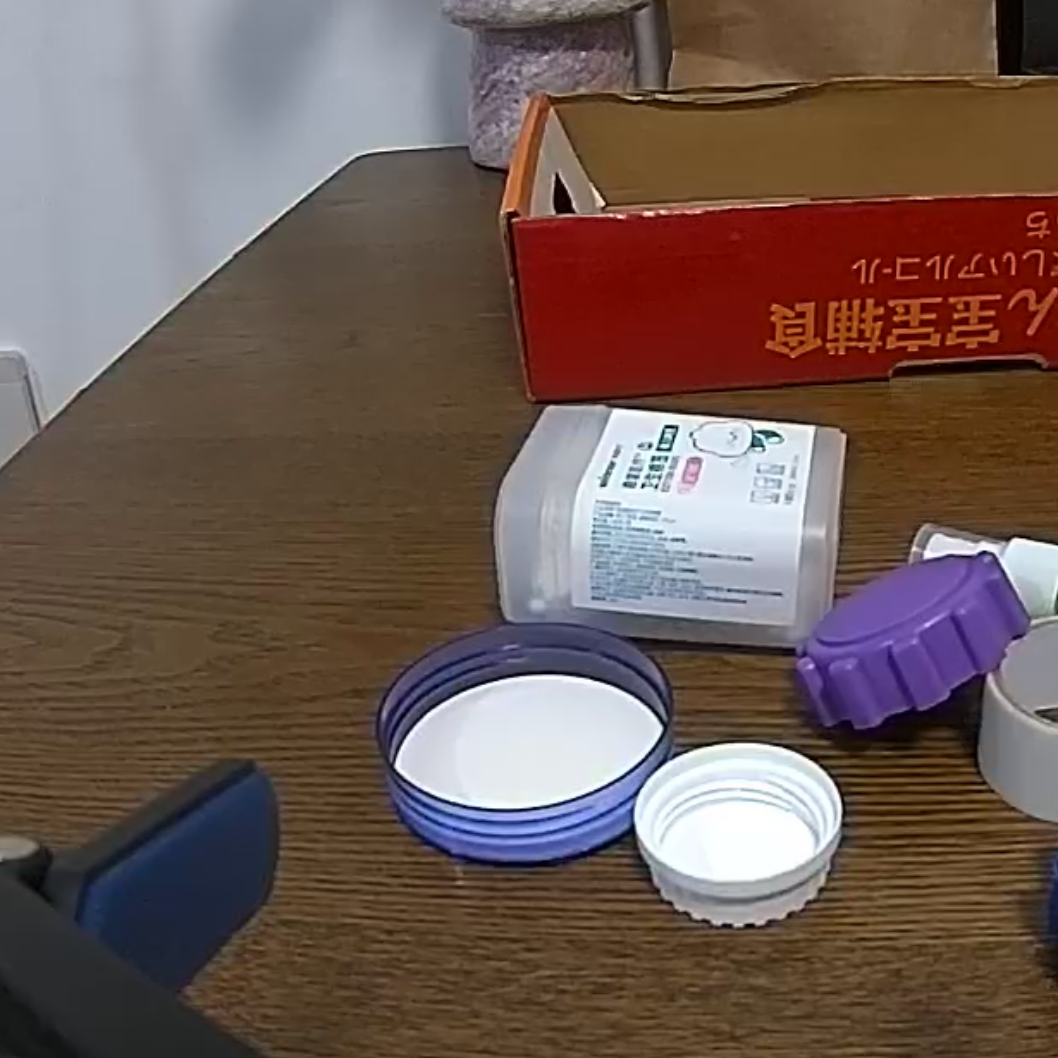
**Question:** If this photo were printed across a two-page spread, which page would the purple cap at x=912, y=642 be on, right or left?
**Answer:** right

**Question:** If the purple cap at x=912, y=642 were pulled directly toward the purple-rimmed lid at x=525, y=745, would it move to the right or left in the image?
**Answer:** left

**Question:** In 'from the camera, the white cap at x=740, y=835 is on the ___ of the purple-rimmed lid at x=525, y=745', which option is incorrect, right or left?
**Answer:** left

